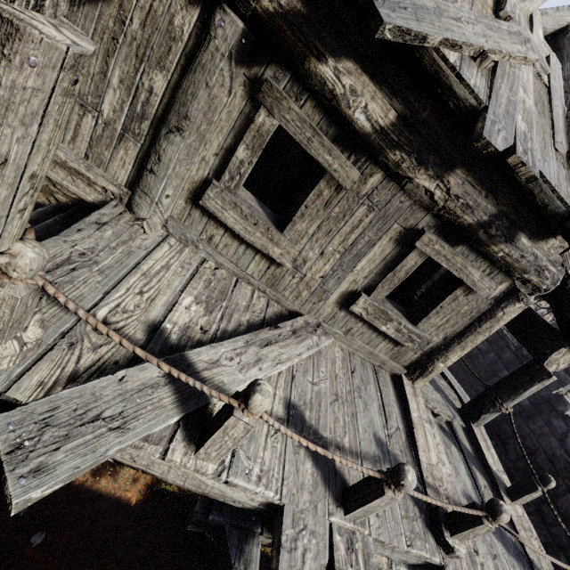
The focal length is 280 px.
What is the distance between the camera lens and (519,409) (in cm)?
927

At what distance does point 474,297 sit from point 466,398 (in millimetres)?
3937

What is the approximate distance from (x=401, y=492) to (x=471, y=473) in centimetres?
337

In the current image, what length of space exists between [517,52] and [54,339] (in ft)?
16.2

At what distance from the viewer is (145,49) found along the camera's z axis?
8.73ft

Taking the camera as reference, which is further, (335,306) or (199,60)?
(335,306)

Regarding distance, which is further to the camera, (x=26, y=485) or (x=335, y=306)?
(x=335, y=306)

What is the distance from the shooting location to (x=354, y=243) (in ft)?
11.9

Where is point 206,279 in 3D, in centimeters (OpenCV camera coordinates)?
(-96, -7, 346)

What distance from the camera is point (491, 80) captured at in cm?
274

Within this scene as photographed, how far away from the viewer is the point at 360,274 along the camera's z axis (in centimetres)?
385

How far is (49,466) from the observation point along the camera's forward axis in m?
1.56

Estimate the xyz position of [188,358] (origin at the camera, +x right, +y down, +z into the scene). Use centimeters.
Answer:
(-84, 64, 248)

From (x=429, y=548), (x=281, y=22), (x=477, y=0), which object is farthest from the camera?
(x=477, y=0)

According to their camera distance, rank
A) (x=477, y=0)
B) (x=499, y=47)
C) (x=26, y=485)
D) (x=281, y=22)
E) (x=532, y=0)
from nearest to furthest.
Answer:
1. (x=26, y=485)
2. (x=281, y=22)
3. (x=499, y=47)
4. (x=477, y=0)
5. (x=532, y=0)

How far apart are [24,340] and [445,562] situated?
4332mm

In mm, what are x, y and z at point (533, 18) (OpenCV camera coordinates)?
(3743, -4025, 4301)

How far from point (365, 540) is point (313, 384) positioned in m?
1.44

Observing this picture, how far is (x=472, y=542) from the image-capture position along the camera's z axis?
3648 millimetres

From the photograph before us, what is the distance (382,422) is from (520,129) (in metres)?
3.66

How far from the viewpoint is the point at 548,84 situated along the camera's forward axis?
150 inches

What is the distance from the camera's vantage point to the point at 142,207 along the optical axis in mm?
3254
